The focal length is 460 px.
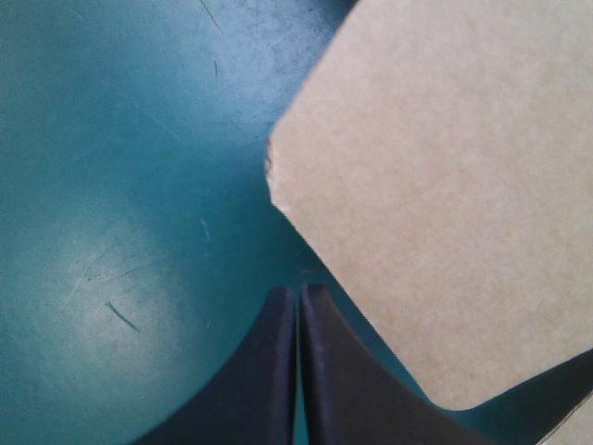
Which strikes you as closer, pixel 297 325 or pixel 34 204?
pixel 297 325

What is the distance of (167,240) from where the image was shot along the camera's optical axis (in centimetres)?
20.8

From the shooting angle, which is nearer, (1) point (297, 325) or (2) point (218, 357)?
(1) point (297, 325)

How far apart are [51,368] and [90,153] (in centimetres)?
10.0

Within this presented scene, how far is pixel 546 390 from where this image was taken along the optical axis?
221 mm

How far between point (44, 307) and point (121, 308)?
0.03 meters

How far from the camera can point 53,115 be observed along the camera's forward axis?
0.20 m

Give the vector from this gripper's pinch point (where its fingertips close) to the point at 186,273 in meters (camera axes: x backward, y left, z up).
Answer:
(-0.090, 0.050, -0.002)

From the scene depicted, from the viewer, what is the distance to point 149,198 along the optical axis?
206 mm

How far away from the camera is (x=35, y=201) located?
203 millimetres

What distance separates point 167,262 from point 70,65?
3.75 inches

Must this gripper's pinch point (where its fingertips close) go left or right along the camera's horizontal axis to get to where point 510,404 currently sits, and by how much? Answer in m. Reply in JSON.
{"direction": "right", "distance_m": 0.102}

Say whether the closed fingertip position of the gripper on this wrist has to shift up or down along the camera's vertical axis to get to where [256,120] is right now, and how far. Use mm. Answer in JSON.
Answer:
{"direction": "up", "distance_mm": 67}

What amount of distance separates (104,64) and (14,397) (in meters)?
0.16

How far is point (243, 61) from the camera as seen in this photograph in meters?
0.20

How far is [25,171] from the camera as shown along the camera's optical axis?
0.663ft

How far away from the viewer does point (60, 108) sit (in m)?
0.20

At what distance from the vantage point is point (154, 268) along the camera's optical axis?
209 mm

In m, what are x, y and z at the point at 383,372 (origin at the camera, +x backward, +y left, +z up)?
(-0.077, -0.015, -0.029)

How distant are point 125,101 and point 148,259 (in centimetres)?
7.1

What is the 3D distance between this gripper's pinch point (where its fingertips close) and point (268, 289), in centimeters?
9.4

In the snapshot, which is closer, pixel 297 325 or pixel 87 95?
pixel 297 325

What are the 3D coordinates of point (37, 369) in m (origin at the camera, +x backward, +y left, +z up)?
(-0.210, 0.116, -0.077)

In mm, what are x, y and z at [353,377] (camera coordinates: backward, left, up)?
(-75, -10, -29)

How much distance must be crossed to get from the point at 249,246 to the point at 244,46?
8.9 centimetres
